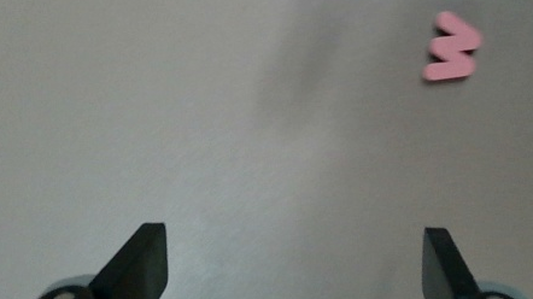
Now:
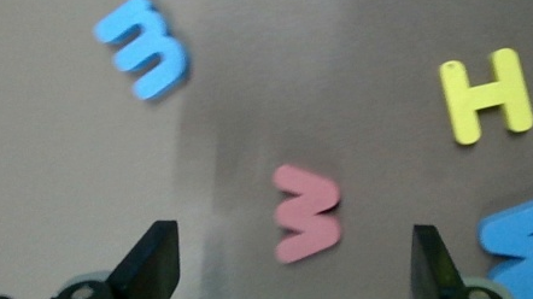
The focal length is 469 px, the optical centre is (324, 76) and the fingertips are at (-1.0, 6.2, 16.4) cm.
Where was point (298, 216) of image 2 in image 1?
[447, 49]
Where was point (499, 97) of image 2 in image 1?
out of view
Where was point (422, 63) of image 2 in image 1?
out of view
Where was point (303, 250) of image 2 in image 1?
[444, 74]
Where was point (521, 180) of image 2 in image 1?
out of view
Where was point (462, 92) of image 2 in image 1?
out of view
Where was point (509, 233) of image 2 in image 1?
out of view
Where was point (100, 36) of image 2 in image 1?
out of view
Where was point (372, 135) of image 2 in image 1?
[513, 8]
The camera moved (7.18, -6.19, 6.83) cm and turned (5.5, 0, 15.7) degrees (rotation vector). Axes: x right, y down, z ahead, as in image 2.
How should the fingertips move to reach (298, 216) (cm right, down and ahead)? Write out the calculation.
Match in image 1: (447, 49)
Lens distortion: small
With the camera's turn undone = (447, 49) rotated by (-5.5, 0, -15.7) degrees = (441, 61)
Parallax in y = 61 − 216 = -155 px
Pixels from centre = 61 − 76 = -15 px
Depth = (focal length × move down − pixels from centre × move ahead) ÷ parallax = (469 × (-6.19) − (-15) × 6.83) ÷ (-155) = (-2903.11 − (-102.45)) ÷ (-155) = -2800.66 ÷ (-155) = 18.1 cm
Right of the camera = (x − centre x) × depth ÷ focal length = (298 − 324) × 18.1 ÷ 469 = -1.0 cm
Down from the camera = (y − centre y) × depth ÷ focal length = (216 − 76) × 18.1 ÷ 469 = 5.4 cm
Offset = (right, down, depth) − fingertips = (-1.0, 5.4, 18.1) − (-1.0, 6.2, 16.4) = (0.0, -0.8, 1.7) cm
Between the fingers? no
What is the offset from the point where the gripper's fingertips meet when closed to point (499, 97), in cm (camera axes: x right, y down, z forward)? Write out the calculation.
Match in image 1: out of view, so can't triangulate
Estimated depth ≈ 17.5 cm
Right of the camera = (x − centre x) × depth ÷ focal length = (499 − 324) × 17.5 ÷ 469 = 6.5 cm
Down from the camera = (y − centre y) × depth ÷ focal length = (97 − 76) × 17.5 ÷ 469 = 0.8 cm
Offset = (right, down, depth) − fingertips = (6.5, 0.8, 17.5) − (-1.0, 6.2, 16.4) = (7.5, -5.4, 1.1) cm
Between the fingers? no
